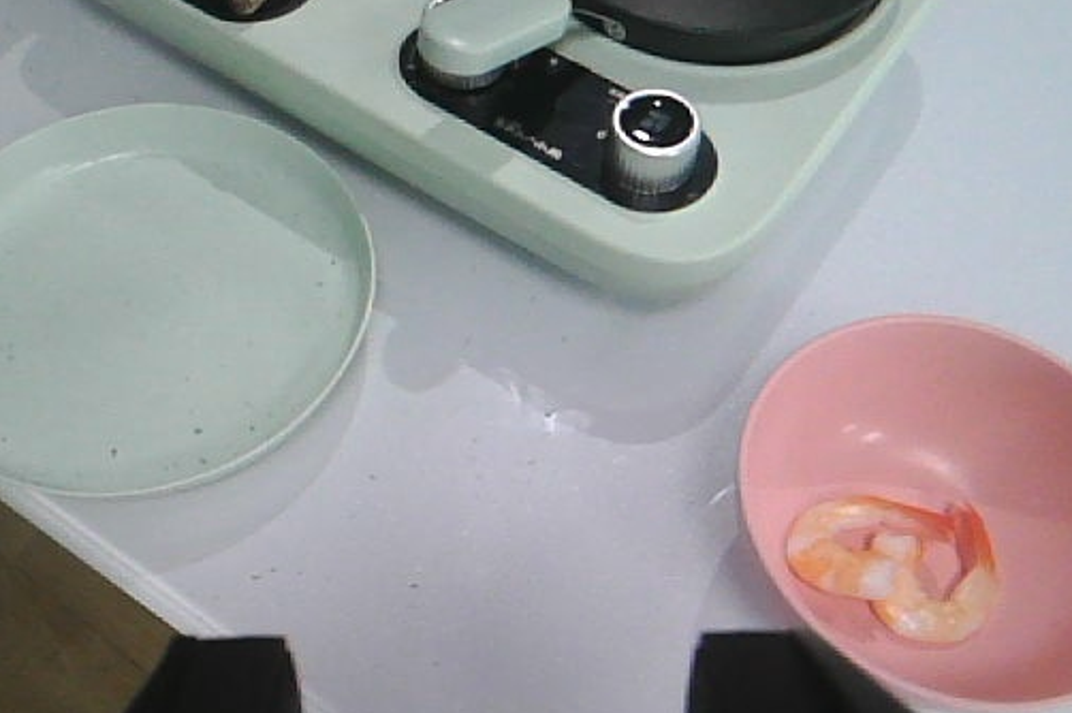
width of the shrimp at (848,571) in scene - 0.043 meters
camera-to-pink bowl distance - 0.379 meters
